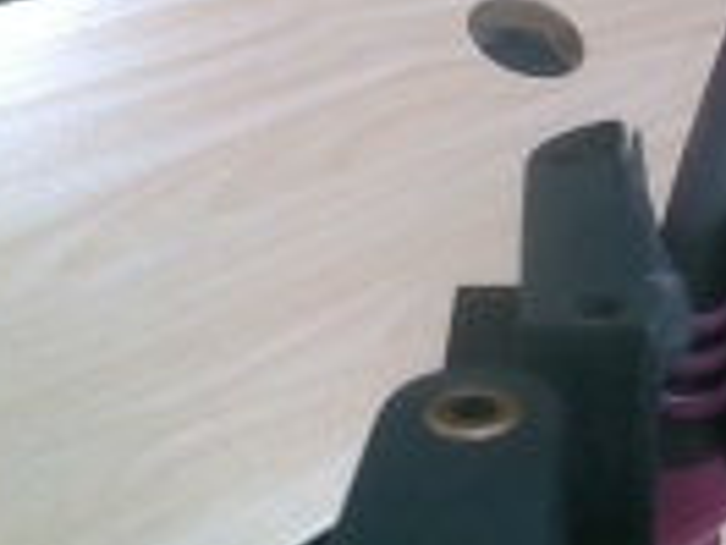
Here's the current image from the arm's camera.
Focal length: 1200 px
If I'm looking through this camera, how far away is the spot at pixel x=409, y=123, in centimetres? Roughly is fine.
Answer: Estimated at 43 centimetres.
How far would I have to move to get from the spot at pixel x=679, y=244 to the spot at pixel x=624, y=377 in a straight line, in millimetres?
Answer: Roughly 18 millimetres in a straight line.
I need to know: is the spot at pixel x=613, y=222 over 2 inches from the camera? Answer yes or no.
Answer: Yes.
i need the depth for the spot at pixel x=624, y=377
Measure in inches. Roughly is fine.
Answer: It's about 3 inches away.
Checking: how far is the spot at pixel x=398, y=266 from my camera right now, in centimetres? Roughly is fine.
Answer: Depth: 39 centimetres.
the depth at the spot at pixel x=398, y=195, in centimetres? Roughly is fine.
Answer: Roughly 41 centimetres from the viewpoint.
